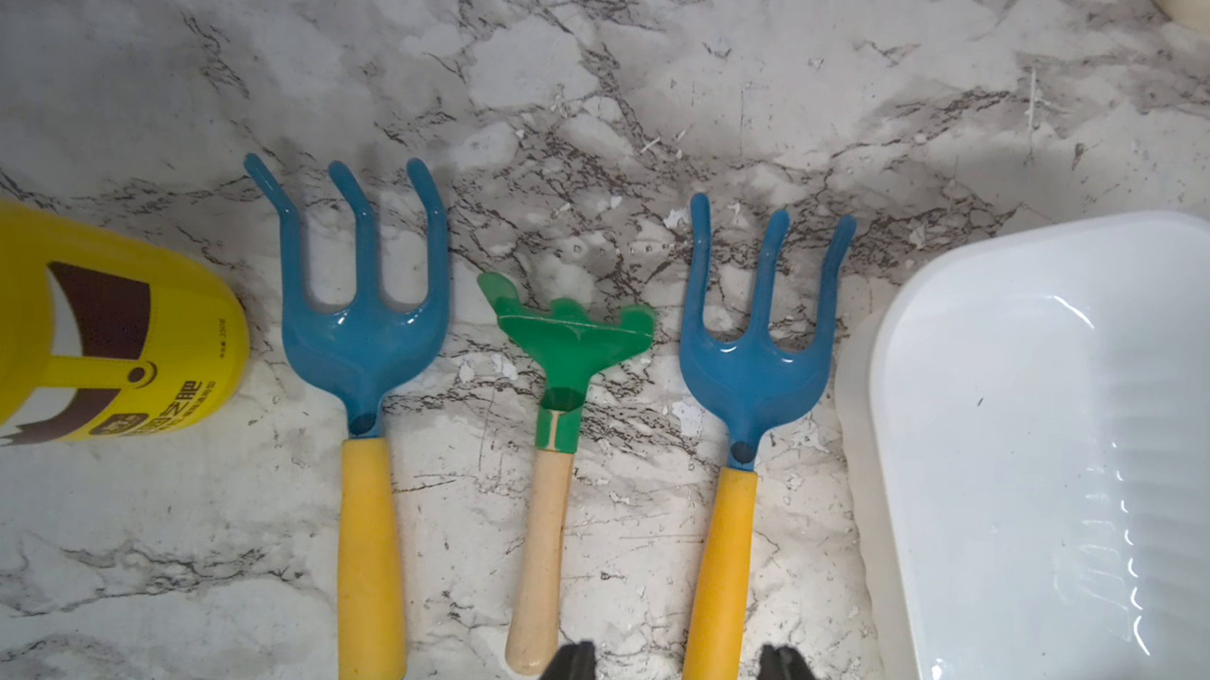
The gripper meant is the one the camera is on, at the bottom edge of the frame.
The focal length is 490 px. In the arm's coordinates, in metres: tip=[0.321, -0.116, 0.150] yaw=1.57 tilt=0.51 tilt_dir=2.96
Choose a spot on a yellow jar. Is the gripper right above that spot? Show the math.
Yellow jar: at (111, 333)
Spot straight below the gripper: (646, 514)
Gap right in the image ~ -0.175 m
Gap up in the image ~ 0.072 m
Image right, in the arm's axes = (cos(yaw), sin(yaw)) = (cos(1.57), sin(1.57)) = (0.001, 1.000)
Image up, in the arm's axes = (-sin(yaw), cos(yaw)) = (-1.000, 0.001)
Move = gap right * image right + gap up * image up = -0.175 * (0.001, 1.000) + 0.072 * (-1.000, 0.001) = (-0.072, -0.175) m
Goal = tip + move = (0.321, -0.116) + (-0.072, -0.175) = (0.249, -0.291) m
Length of the move = sqrt((-0.072)**2 + (-0.175)**2) = 0.189 m
Lined up (within 0.02 m)? 0.189 >= 0.02, so no
